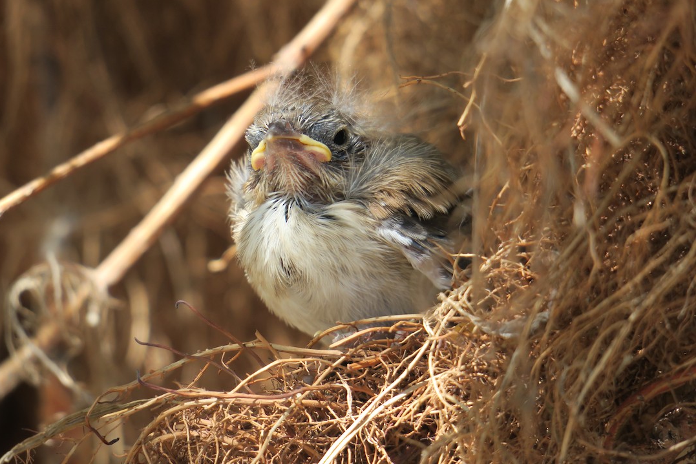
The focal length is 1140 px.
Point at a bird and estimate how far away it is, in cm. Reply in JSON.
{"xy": [339, 212], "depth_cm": 23.0}
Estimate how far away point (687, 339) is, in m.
0.193
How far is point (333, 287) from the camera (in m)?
0.225
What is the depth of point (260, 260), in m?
0.233
